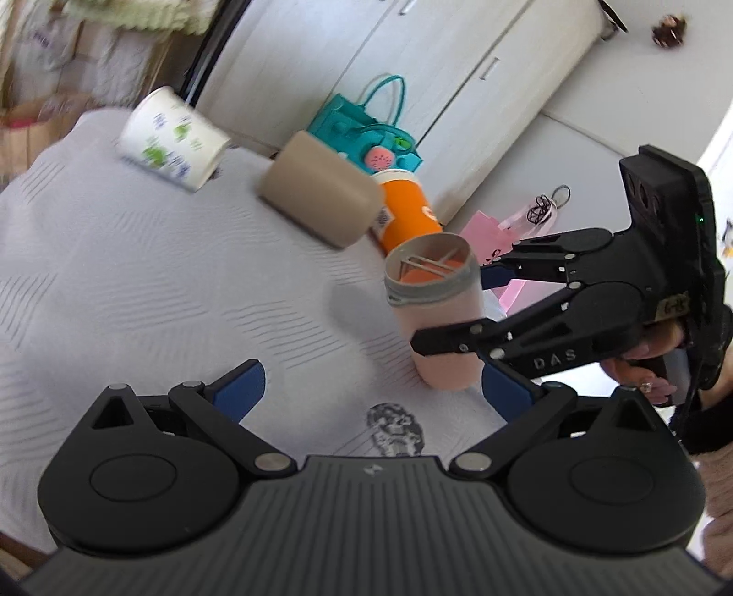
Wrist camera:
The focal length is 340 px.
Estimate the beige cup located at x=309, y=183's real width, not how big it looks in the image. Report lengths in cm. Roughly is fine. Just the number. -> 7
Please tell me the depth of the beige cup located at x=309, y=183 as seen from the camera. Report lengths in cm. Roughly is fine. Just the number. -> 28
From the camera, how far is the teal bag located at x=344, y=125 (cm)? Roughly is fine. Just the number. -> 76
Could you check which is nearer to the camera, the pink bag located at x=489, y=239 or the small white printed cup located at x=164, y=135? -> small white printed cup
